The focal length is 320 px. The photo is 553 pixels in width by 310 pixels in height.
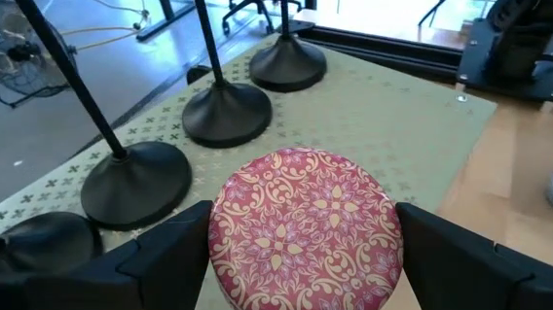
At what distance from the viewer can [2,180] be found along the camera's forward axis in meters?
1.578

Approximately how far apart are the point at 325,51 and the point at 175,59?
223.2 cm

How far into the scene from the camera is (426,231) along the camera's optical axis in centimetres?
8.5

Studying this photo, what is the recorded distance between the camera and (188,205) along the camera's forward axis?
19.2 centimetres

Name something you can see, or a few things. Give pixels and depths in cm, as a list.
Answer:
- round disc bases (136, 181): 18.0 cm
- patterned ball (302, 229): 9.7 cm

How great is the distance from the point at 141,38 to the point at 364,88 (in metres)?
2.743

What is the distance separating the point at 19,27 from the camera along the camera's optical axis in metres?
1.766

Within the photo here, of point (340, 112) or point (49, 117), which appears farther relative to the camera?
point (49, 117)

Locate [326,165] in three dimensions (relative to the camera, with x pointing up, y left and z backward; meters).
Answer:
(-0.004, -0.017, -0.110)

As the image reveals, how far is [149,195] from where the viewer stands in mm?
181

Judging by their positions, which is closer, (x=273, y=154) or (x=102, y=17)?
(x=273, y=154)

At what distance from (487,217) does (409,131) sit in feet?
0.589

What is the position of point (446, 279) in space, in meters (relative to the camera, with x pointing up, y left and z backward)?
(-0.031, -0.042, -0.077)

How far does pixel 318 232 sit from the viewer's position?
96mm

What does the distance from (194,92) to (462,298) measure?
247mm

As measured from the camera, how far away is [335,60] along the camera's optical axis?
0.290 m

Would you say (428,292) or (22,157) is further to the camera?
(22,157)

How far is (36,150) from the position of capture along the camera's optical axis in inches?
67.60
